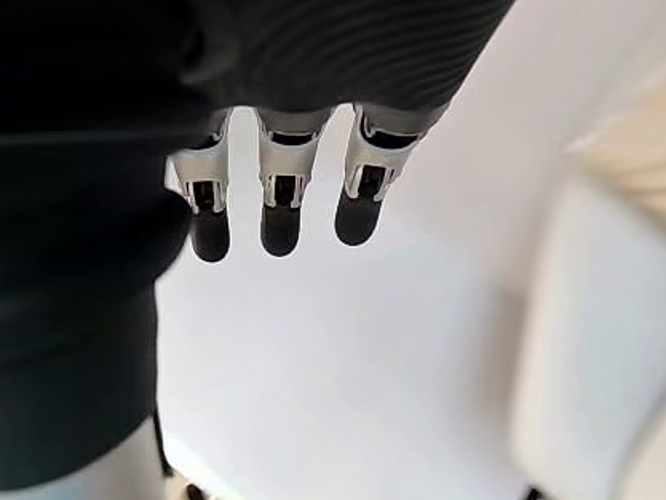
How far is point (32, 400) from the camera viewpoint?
5.3 cm

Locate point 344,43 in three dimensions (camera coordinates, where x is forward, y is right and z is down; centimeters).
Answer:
(5.6, 0.1, -2.3)

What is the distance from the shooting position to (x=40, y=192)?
0.043 m

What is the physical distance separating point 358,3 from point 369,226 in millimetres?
109

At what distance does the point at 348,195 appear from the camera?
5.73 inches

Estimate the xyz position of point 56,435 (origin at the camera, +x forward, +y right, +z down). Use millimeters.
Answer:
(57, -36, 24)

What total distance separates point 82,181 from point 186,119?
0.040 feet

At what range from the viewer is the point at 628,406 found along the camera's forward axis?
73.4cm

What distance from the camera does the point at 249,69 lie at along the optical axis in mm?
56

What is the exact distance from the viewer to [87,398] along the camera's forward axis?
5.7cm

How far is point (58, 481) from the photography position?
0.196 ft

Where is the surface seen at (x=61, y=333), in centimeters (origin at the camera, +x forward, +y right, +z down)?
(5.0, -3.0, 0.9)

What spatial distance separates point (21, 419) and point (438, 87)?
6.9cm

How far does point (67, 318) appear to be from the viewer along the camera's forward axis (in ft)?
0.162

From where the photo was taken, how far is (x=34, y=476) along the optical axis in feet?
0.189

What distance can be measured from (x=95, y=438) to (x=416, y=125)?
6.7 centimetres

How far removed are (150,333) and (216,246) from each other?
0.072 m

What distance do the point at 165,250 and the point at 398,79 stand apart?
36mm
